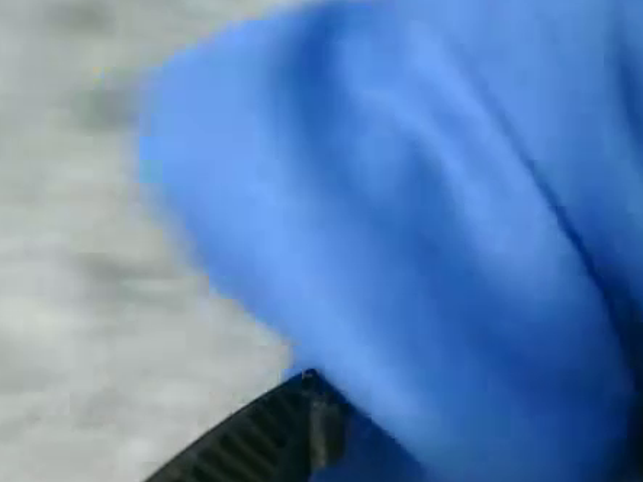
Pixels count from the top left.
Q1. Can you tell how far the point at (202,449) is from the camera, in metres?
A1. 0.100 metres

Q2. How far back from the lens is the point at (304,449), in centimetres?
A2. 11.1 centimetres

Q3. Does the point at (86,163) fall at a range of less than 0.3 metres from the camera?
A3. yes

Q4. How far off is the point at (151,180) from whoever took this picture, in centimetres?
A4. 12.1 centimetres

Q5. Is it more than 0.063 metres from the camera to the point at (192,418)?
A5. yes

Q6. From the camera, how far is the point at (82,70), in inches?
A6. 4.7 inches

